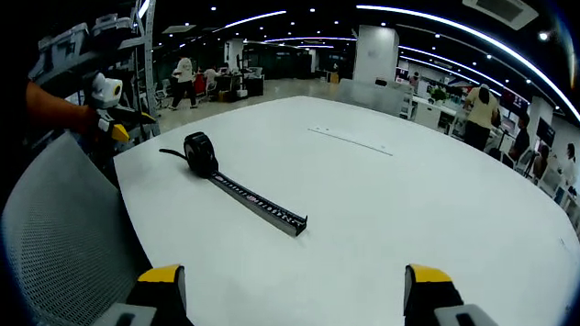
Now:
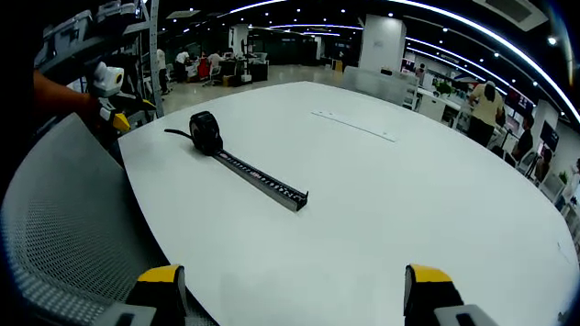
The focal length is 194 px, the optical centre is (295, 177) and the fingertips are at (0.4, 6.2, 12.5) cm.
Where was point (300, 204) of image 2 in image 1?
[298, 229]
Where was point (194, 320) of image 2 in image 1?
out of view
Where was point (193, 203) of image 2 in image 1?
[189, 228]
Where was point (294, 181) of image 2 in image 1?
[292, 205]
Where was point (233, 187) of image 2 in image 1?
[229, 212]
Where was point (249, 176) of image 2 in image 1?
[245, 200]
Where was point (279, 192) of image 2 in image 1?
[277, 217]
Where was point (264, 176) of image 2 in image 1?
[261, 200]
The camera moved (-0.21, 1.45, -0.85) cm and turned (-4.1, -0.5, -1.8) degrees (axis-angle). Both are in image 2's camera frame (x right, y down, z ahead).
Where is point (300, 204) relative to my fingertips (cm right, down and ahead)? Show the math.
Same point in image 1: (298, 229)
Lens distortion: too large to triangulate
Depth by eye ≈ 28.1 cm
Right of the camera ≈ 0.6 cm
Down from the camera ≈ 4.0 cm
Offset = (right, down, depth) − fingertips = (0.6, 4.0, 28.1) − (0.4, 6.2, 12.5) = (0.2, -2.2, 15.6) cm
Is that point where the fingertips would close? no
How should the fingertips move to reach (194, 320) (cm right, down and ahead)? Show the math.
Same point in image 1: out of view, so can't triangulate
Depth by eye ≈ 13.4 cm
Right of the camera ≈ -10.2 cm
Down from the camera ≈ 14.3 cm
Offset = (right, down, depth) − fingertips = (-10.2, 14.3, 13.4) − (0.4, 6.2, 12.5) = (-10.6, 8.1, 0.9) cm
Is that point where the fingertips would close? no
